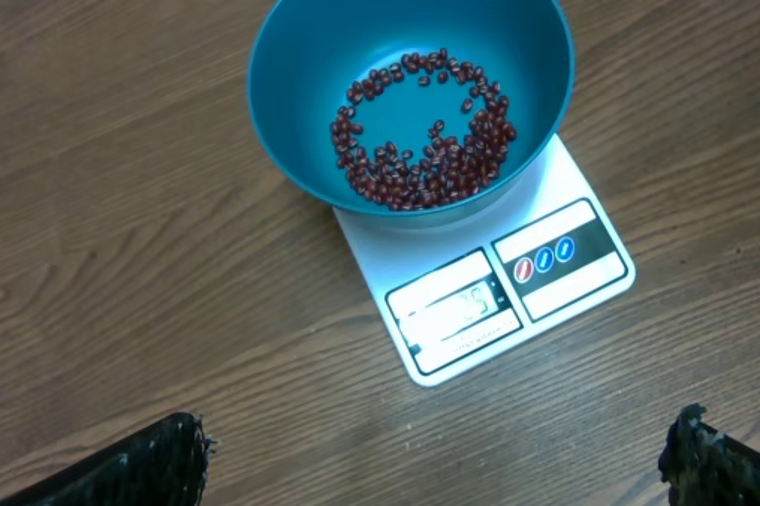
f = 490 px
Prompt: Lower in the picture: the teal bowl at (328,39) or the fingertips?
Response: the fingertips

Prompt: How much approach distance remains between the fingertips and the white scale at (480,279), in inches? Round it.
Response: approximately 8 inches

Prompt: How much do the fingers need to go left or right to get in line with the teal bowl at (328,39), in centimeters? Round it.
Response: left: 7 centimeters

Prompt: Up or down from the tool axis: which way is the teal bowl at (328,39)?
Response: up

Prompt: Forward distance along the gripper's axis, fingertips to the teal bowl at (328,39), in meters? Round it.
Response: approximately 0.25 meters

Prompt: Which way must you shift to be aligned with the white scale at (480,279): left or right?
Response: right

